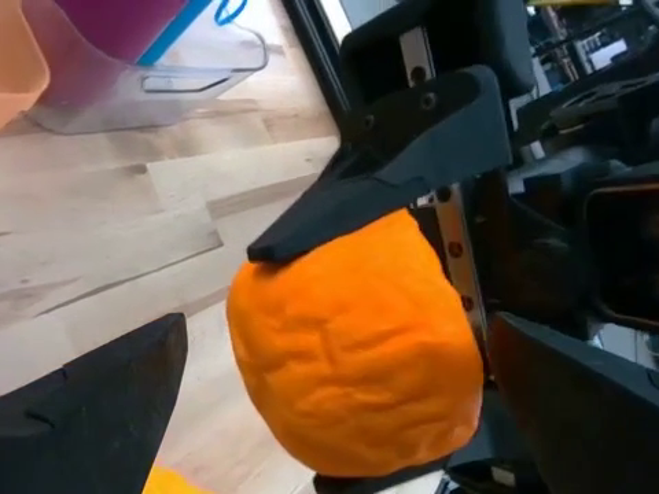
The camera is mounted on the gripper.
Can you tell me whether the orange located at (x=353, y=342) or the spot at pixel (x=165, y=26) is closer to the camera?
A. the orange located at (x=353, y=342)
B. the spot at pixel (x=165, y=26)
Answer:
A
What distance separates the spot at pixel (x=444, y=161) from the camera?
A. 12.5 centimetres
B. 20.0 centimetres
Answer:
A
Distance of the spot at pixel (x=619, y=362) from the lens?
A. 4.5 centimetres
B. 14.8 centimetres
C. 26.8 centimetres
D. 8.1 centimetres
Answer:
D
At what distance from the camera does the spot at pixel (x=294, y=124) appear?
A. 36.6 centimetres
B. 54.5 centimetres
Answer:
B
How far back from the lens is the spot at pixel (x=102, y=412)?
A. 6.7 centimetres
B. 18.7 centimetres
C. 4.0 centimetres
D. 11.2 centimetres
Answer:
A
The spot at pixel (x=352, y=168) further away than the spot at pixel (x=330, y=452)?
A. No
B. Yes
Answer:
B
